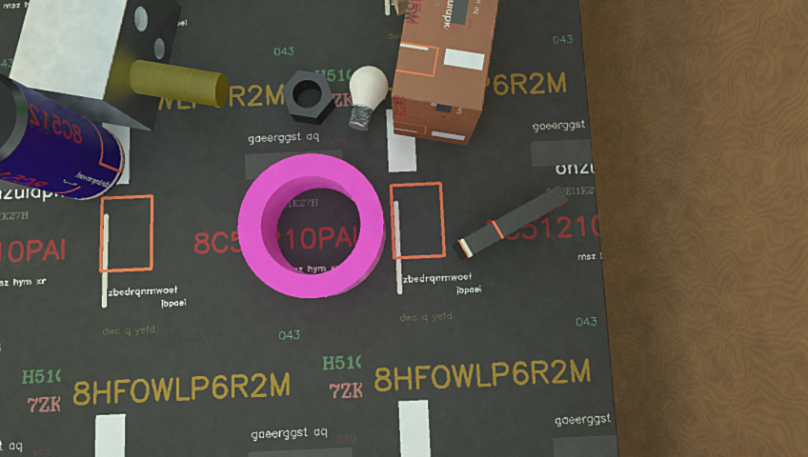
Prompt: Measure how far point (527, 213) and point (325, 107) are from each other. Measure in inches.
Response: About 7.4 inches

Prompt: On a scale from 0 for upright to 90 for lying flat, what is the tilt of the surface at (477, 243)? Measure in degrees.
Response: About 90 degrees

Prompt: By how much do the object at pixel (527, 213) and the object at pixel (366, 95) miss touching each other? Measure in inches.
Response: About 4.7 inches

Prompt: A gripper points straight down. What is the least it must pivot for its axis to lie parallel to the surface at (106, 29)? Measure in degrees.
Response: About 90 degrees

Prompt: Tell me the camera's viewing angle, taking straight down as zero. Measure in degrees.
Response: About 6 degrees

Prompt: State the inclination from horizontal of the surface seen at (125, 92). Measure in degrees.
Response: About 90 degrees

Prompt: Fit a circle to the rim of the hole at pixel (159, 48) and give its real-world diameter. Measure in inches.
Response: About 0.7 inches

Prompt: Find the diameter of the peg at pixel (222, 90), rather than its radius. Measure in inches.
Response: About 1.0 inches

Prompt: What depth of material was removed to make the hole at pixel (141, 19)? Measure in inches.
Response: About 0.2 inches

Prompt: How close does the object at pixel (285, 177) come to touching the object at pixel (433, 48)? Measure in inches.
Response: About 2.0 inches

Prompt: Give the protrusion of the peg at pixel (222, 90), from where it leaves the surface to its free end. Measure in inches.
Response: About 2.7 inches

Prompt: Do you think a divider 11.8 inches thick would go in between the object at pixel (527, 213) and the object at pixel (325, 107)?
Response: No

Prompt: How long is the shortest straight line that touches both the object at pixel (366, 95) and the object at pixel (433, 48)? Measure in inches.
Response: About 0.4 inches

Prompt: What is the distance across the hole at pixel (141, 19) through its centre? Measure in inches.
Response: About 0.7 inches

